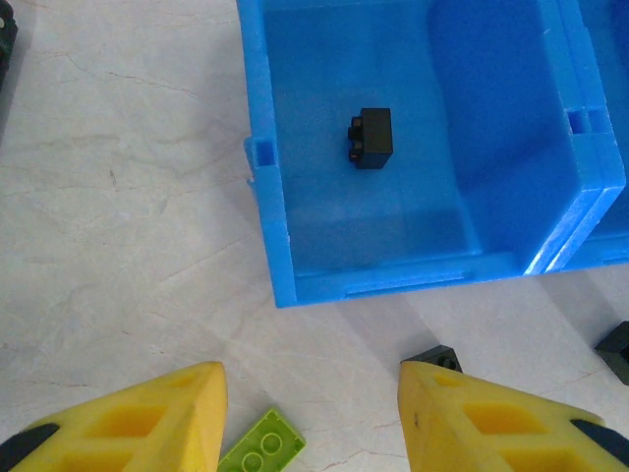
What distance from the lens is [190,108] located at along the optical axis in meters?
0.282

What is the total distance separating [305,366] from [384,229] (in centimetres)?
10.9

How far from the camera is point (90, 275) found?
0.260 meters

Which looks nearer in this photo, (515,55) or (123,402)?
(123,402)

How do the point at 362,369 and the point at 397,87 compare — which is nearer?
the point at 362,369

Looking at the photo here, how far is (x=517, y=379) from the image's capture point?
26.4 centimetres

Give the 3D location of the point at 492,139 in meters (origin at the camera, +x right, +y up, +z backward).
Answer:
(0.112, 0.060, -0.233)

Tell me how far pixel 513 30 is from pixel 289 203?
165mm

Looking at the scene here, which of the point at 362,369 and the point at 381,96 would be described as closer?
the point at 362,369

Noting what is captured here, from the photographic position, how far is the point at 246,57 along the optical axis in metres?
0.171

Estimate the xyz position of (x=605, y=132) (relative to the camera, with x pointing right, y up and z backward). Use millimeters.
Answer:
(135, 48, -174)

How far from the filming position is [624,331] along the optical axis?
260 mm

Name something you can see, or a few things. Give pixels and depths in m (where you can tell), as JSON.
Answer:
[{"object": "black brick", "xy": [371, 138], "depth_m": 0.250}, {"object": "small black block", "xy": [432, 357]}, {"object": "translucent blue tray", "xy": [393, 280], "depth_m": 0.215}]

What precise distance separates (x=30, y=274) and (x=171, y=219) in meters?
0.100

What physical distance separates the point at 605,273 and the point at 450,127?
0.513 feet

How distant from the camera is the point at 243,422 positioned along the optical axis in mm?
250

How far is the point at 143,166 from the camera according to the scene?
27.4cm

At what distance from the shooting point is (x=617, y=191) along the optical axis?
17.2cm
